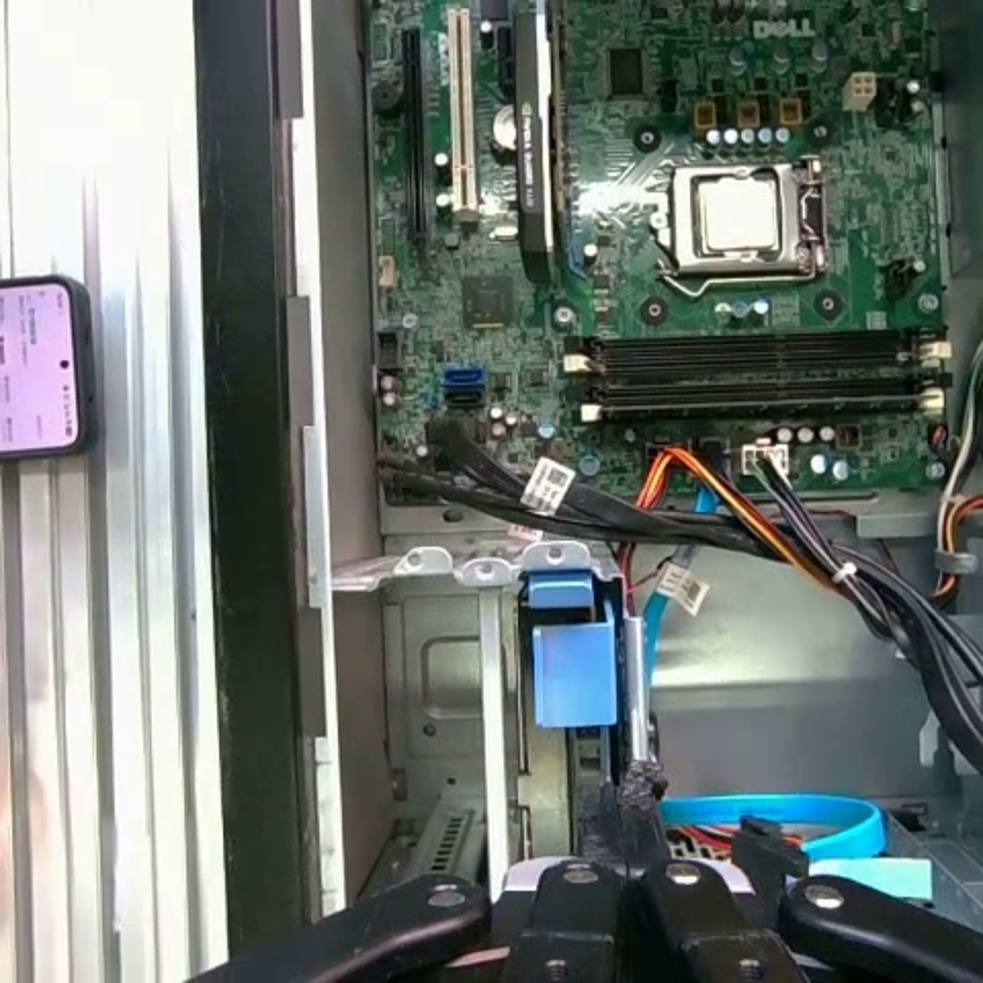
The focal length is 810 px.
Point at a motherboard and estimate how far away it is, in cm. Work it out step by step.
Pixel: (656, 214)
Opposite edges: (375, 247), (938, 247)
Span in the image = 938 - 375 = 563 px
True span ≈ 24.4 cm
Depth = focal length · true span / span in the image = 810 · 24.4 / 563 = 35.1 cm
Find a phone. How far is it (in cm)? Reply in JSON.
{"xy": [1, 349], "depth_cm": 35.4}
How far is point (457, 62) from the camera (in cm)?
34.0
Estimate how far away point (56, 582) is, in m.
0.367
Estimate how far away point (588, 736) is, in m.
0.214
